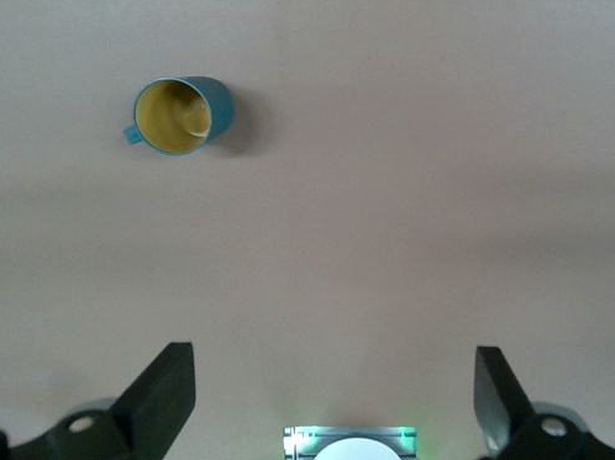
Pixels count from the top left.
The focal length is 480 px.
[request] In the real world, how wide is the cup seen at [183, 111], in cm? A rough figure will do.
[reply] About 11 cm.
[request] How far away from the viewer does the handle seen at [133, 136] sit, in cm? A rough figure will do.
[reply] Roughly 52 cm from the viewpoint.
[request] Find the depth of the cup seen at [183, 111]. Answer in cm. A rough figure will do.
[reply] About 58 cm.
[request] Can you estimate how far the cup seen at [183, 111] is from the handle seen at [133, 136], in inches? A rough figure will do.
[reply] Looks like 3 in.
